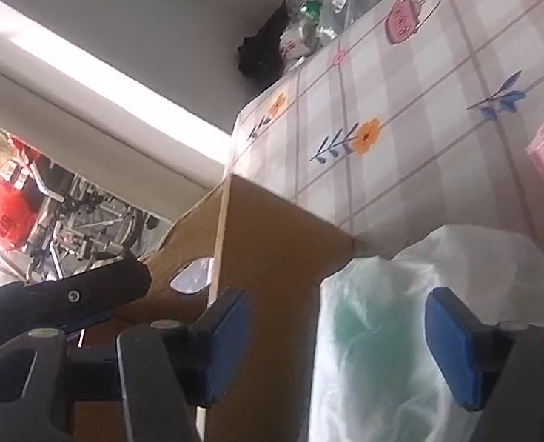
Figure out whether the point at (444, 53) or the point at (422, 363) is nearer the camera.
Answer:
The nearer one is the point at (422, 363).
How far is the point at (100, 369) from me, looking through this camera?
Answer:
Roughly 0.089 m from the viewpoint.
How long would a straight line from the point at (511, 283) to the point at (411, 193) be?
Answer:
That's roughly 0.214 m.
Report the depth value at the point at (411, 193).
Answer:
It's about 0.438 m away.
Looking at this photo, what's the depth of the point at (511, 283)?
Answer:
Around 0.231 m.
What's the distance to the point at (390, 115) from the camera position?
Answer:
Maybe 0.507 m.
